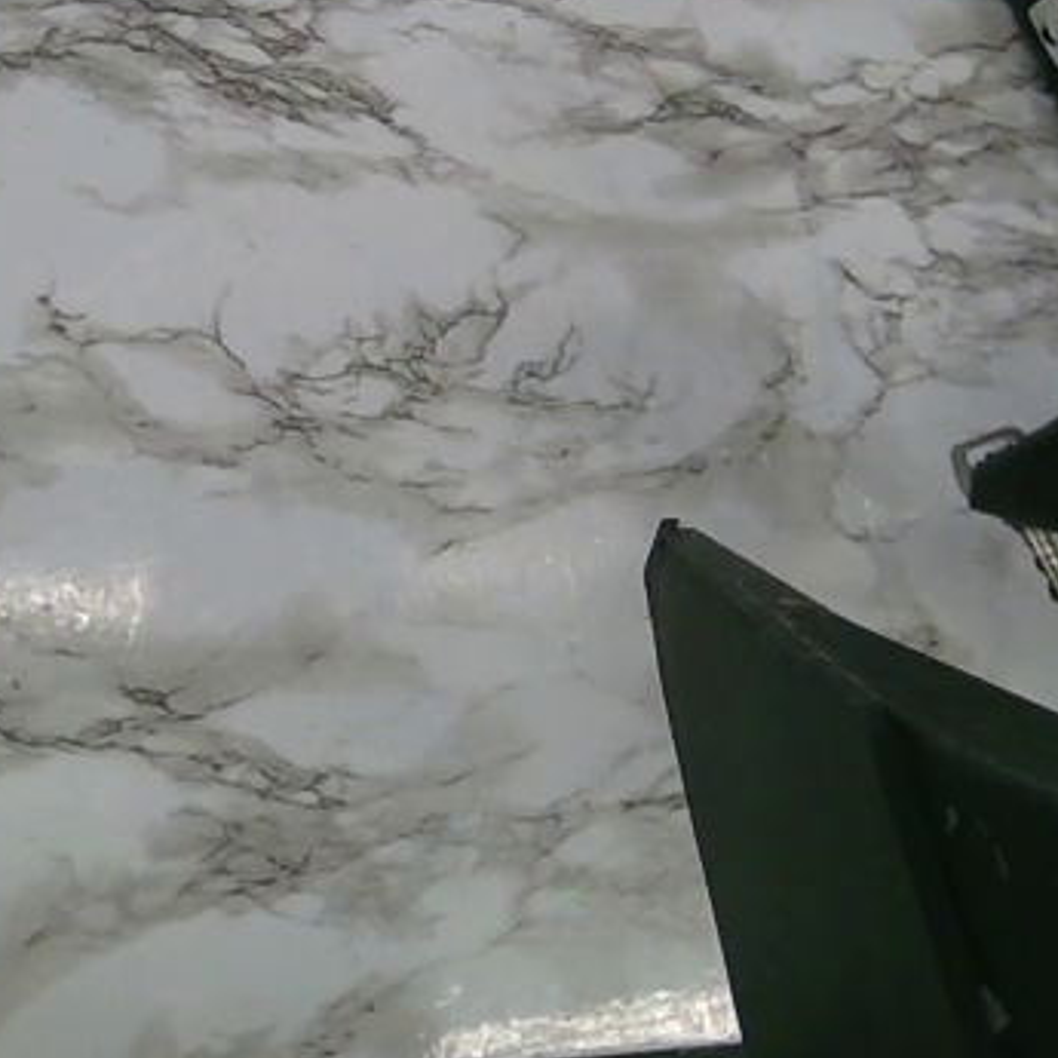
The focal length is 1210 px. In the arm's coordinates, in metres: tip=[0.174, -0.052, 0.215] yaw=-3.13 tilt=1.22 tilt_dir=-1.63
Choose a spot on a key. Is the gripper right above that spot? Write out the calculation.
Key: at (1056, 562)
Where the gripper would land: (193, 713)
Offset right in the image: about 0.290 m
Offset up in the image: about 0.054 m
Image right, in the arm's axes = (cos(yaw), sin(yaw)) = (cos(-3.13), sin(-3.13)) = (-1.000, -0.012)
Image up, in the arm's axes = (-sin(yaw), cos(yaw)) = (0.012, -1.000)
Move = offset right * image right + offset up * image up = 0.290 * (-1.000, -0.012) + 0.054 * (0.012, -1.000) = (-0.289, -0.057) m
Target = tip + move = (0.174, -0.052) + (-0.289, -0.057) = (-0.115, -0.109) m
Distance to move = sqrt((-0.289)^2 + (-0.057)^2) = 0.295 m
Lined up (within 0.02 m)? 0.295 >= 0.02, so no
